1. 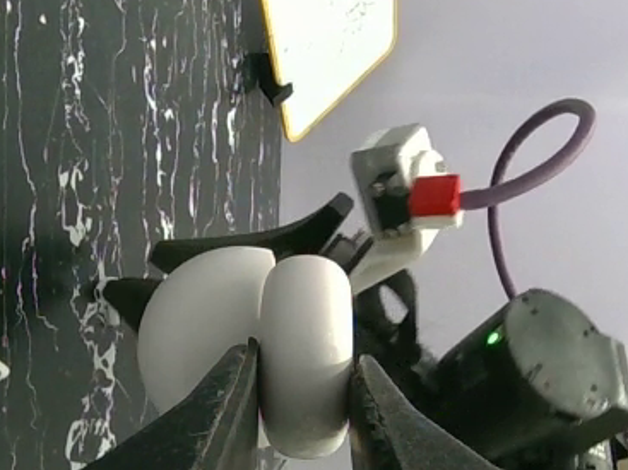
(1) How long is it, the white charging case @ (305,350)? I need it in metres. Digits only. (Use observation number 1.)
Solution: 0.044
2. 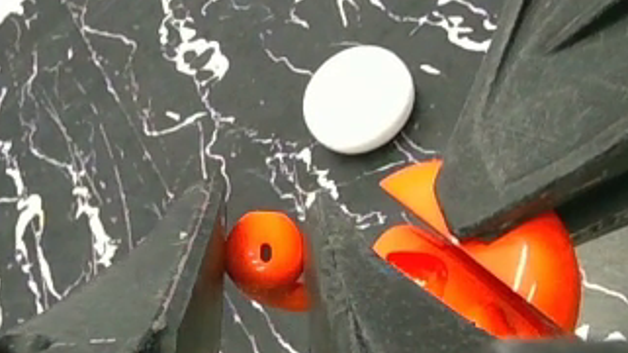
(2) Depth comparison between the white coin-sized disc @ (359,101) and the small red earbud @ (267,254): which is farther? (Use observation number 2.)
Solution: white coin-sized disc
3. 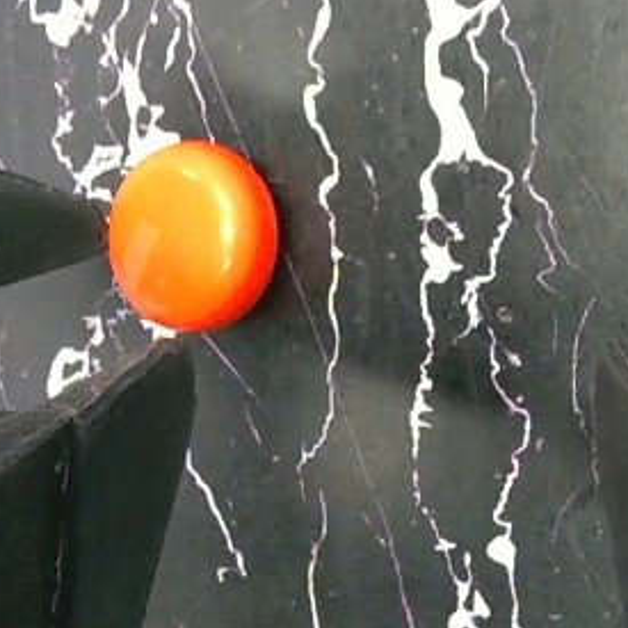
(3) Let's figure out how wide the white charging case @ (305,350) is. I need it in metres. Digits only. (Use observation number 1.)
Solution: 0.019
